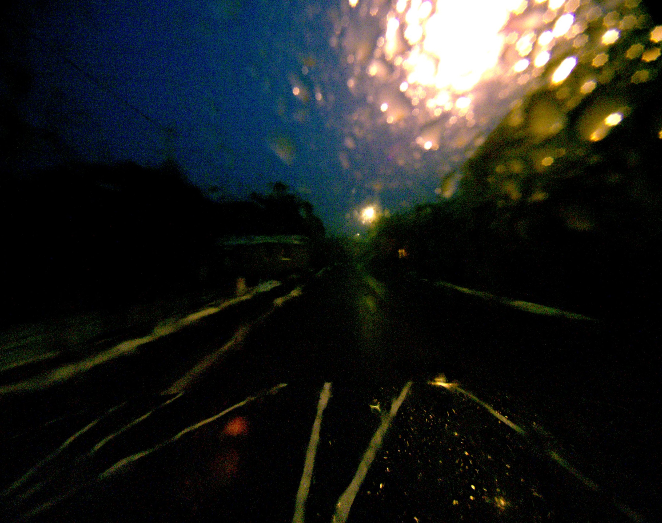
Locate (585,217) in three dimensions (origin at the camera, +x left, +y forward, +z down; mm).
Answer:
(-8406, 8165, -1460)

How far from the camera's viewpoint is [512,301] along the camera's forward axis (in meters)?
7.91

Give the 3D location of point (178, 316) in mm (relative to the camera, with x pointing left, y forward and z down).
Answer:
(3728, 5857, 1328)

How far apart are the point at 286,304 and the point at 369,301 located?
299 centimetres

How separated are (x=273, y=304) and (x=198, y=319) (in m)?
2.60

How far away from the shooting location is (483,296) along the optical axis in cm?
904

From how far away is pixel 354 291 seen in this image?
11.4 meters

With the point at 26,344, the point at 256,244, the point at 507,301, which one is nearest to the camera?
the point at 26,344

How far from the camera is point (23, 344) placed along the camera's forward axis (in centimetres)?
397

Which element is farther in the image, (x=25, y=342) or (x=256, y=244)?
(x=256, y=244)

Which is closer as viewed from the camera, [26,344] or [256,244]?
[26,344]

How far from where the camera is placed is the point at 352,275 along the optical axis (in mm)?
19990

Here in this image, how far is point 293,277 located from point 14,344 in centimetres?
1579

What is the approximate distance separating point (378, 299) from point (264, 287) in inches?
311

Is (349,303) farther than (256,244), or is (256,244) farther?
(256,244)

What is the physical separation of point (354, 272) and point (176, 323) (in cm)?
1892

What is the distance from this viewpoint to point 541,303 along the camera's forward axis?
7.47 meters

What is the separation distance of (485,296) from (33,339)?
468 inches

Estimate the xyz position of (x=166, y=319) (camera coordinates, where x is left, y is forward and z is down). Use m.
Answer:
(3.83, 5.59, 1.35)

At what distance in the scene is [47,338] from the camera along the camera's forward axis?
14.1ft

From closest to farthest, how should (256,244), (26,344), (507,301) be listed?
(26,344) → (507,301) → (256,244)

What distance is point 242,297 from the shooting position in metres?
9.04

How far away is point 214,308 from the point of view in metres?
7.01
